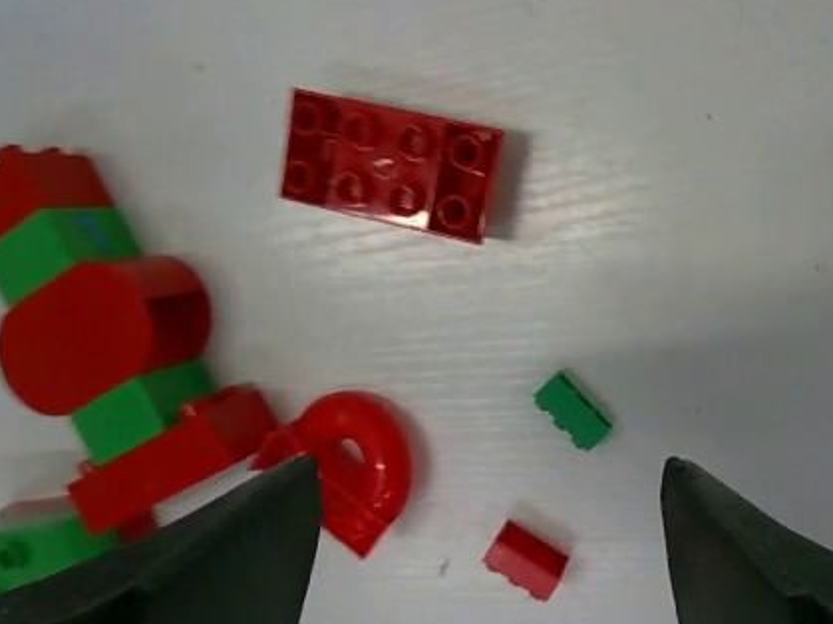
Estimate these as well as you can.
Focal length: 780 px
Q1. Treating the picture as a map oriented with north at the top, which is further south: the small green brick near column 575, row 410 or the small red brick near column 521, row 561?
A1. The small red brick

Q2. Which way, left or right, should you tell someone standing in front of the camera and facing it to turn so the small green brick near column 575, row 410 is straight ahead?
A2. Left

